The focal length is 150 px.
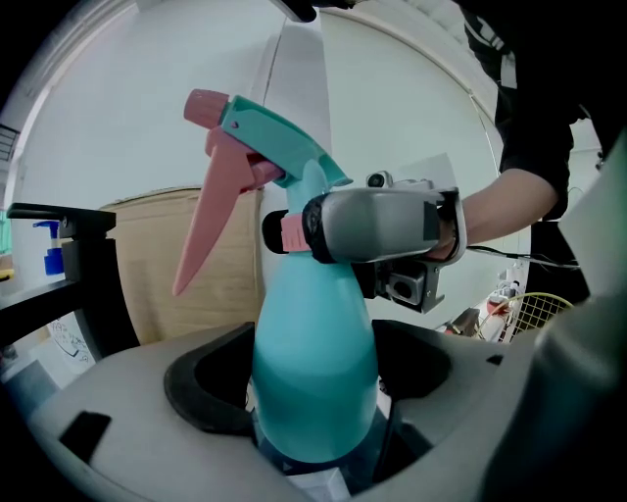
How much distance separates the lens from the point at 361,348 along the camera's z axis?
57 mm

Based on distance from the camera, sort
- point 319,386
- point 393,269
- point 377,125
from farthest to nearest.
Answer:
point 377,125 > point 393,269 > point 319,386

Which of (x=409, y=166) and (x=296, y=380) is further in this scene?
(x=409, y=166)

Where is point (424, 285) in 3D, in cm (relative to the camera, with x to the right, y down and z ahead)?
(9.4, 3.1, 10.8)

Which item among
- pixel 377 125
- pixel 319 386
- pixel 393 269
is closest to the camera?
pixel 319 386

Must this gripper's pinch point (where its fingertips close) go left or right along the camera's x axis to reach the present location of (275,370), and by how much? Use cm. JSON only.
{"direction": "left", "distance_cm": 2.5}

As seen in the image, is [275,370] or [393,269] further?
[393,269]

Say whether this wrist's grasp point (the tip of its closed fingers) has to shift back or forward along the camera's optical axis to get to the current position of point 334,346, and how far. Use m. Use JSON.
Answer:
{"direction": "back", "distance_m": 0.057}

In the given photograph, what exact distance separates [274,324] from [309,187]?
6.6 centimetres

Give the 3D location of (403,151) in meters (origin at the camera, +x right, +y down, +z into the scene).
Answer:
(0.315, -0.350, 0.427)

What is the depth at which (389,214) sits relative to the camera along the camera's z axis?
55mm

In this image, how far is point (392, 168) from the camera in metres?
0.422

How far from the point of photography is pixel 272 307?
2.50 inches

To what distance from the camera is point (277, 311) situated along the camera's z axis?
0.061 m

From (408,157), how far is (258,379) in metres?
0.656

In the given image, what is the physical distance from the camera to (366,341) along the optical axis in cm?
6.0

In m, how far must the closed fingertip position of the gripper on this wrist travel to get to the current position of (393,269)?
0.076

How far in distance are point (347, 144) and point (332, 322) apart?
1.646 ft

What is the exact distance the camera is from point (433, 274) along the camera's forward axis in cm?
10.8

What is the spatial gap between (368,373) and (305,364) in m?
0.033

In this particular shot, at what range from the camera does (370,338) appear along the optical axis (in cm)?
6.3

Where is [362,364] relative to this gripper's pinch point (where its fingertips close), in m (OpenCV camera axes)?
(0.014, -0.002, -0.055)

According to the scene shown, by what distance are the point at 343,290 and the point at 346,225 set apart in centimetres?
2.8

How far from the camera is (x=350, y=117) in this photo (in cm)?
38.7

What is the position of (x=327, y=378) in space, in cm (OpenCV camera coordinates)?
(0.5, 5.3, 4.9)

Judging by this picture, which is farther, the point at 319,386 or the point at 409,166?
the point at 409,166

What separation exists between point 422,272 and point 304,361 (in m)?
0.114
